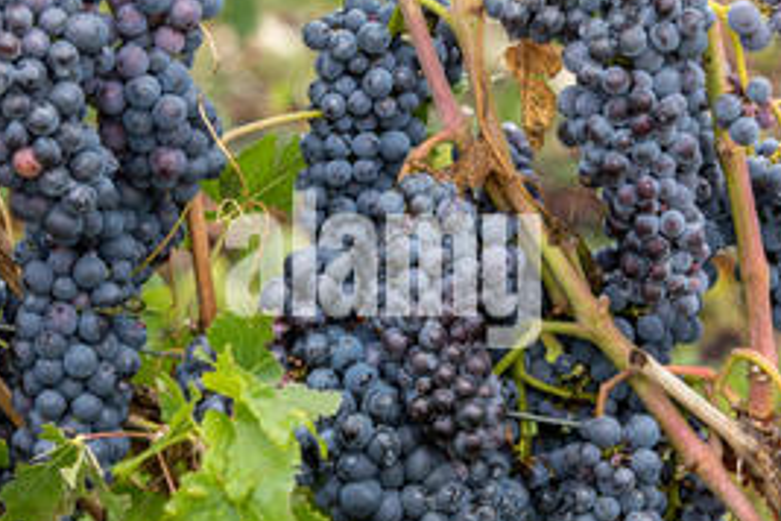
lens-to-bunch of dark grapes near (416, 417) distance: 82 cm.
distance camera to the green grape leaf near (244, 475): 77 cm.
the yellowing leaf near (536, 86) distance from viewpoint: 85 cm.
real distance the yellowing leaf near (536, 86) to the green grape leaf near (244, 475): 21 cm.
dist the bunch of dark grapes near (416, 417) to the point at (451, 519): 5 cm.
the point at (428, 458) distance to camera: 83 cm.
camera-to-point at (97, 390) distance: 84 cm.
